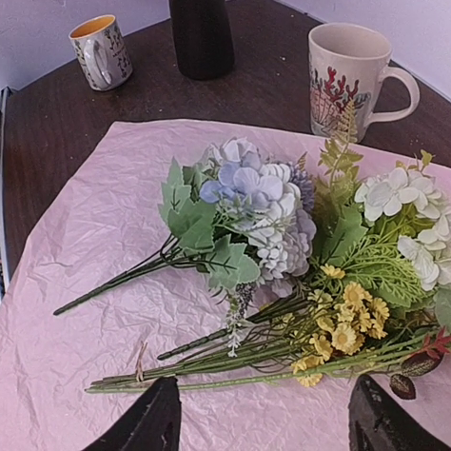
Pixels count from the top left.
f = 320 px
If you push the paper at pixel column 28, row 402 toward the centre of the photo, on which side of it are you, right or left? left
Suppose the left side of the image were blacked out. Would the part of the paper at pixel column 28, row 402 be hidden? yes
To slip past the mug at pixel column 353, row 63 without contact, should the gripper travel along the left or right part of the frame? left
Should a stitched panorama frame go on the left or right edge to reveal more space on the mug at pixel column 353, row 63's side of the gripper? right
